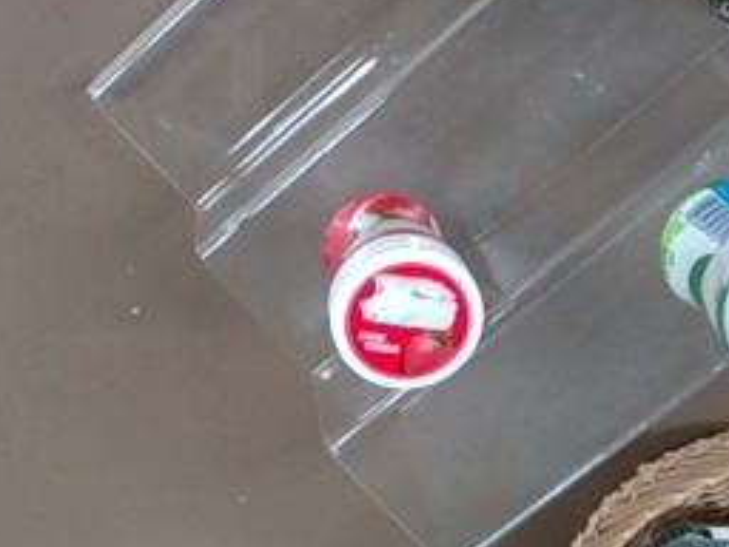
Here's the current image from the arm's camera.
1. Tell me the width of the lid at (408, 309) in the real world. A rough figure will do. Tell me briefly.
About 2 inches, judging by the image.
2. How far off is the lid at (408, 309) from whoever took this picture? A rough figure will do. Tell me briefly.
15 inches from the camera.
